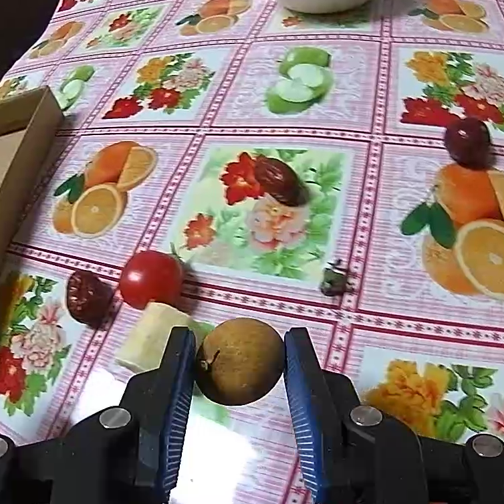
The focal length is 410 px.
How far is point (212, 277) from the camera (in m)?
0.216
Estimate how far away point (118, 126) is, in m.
0.324
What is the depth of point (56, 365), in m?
0.206
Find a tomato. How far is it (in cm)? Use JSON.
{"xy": [152, 275], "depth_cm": 19.5}
